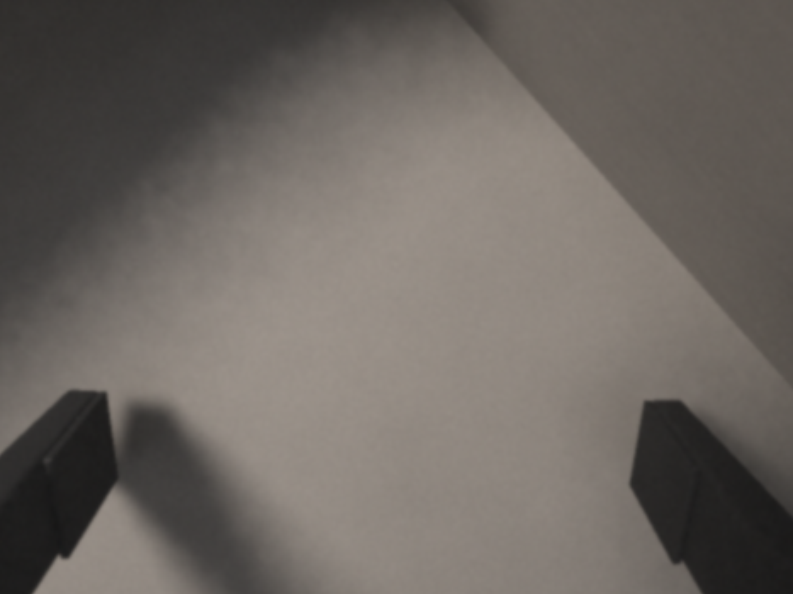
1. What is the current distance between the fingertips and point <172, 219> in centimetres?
4.5 centimeters
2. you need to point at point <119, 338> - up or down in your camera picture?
up
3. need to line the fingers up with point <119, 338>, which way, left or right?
left
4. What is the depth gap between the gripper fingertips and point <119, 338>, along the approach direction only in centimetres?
0.9 centimeters
